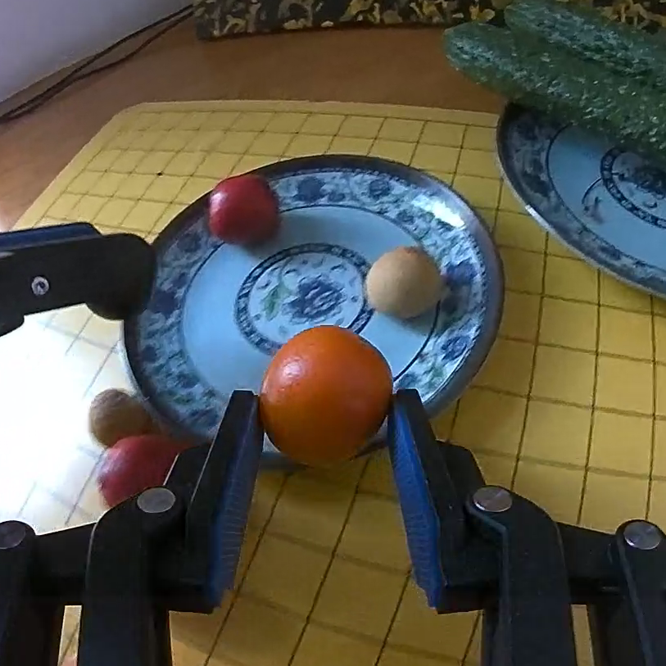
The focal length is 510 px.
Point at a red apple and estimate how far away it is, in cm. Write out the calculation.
Pixel: (242, 210)
Endpoints: (208, 209), (278, 209)
Size in the image = 278 - 208 = 70 px
Physical size ≈ 3.0 cm
Depth = focal length · physical size / size in the image = 510 · 3.0 / 70 = 21.9 cm
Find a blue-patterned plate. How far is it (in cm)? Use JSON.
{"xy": [652, 229], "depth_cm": 18.8}
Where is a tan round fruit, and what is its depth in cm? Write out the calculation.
Pixel: (406, 284)
Endpoints: (367, 301), (437, 266)
Size in the image = √((437 - 367)² + (301 - 266)²) = 78 px
Physical size ≈ 2.7 cm
Depth = focal length · physical size / size in the image = 510 · 2.7 / 78 = 17.7 cm
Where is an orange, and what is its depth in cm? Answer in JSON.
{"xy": [324, 399], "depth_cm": 10.8}
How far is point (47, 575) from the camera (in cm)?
6.1
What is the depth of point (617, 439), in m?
0.141
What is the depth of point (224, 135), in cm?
29.6
